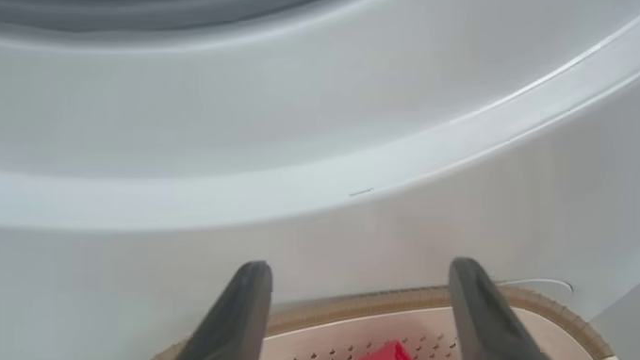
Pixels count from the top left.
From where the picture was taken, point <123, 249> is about 24 cm away.
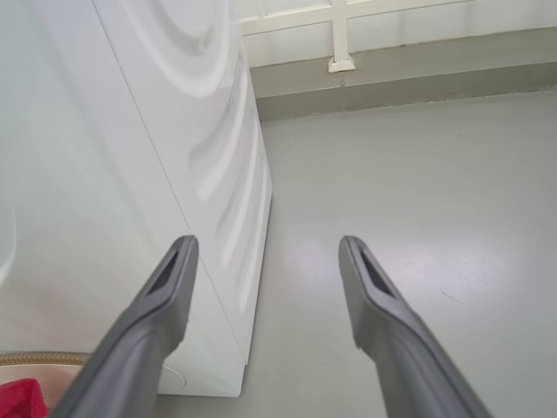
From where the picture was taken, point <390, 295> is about 9 cm away.
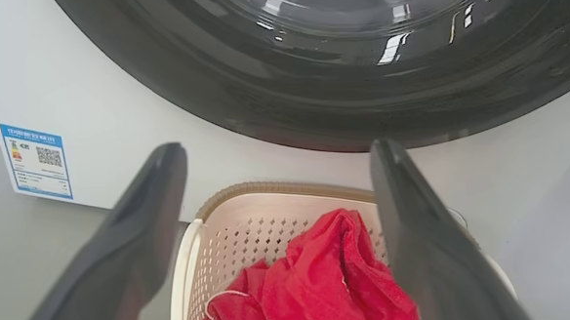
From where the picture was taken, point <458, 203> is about 55 cm away.
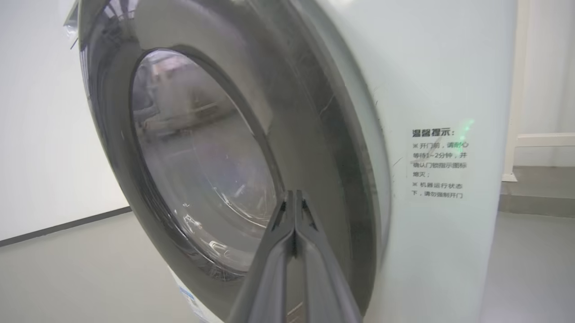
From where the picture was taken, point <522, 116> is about 81 cm away.
